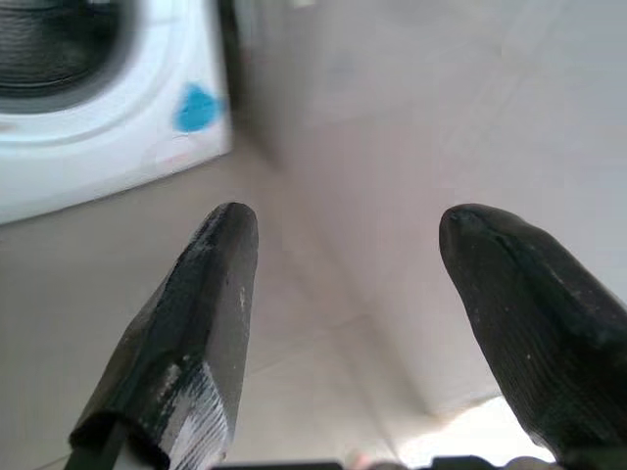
Relative to the camera, is the spot at x=319, y=358 nearer than the spot at x=508, y=277?
Options: No | Yes
Answer:
No
Tell me the distance between the camera and the spot at x=163, y=94.
Options: 0.235 m | 0.707 m | 0.408 m
Answer:
0.707 m
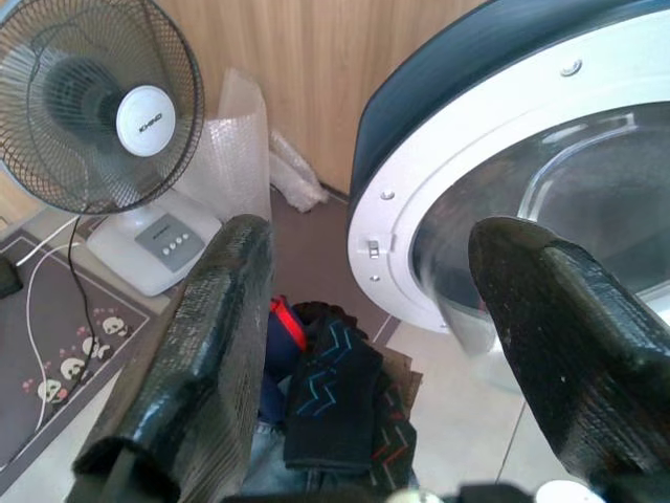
Relative to the camera, is the spot at x=417, y=22 nearer than the spot at x=251, y=101?
Options: No | Yes
Answer:
Yes
Tell me the distance between the camera and the spot at x=283, y=462.
Options: 0.409 m | 1.378 m | 0.751 m
Answer:
0.409 m
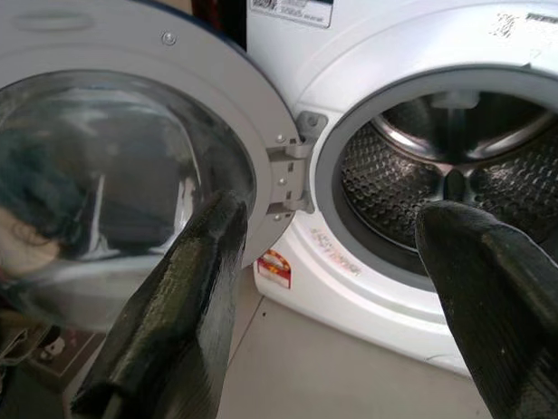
Relative to the camera, is the spot at x=169, y=117 nearer than the spot at x=300, y=193?
Options: No | Yes
Answer:
Yes
Tell me the distance between the camera and the spot at x=295, y=73.
Options: 0.202 m | 0.397 m | 0.782 m
Answer:
0.397 m
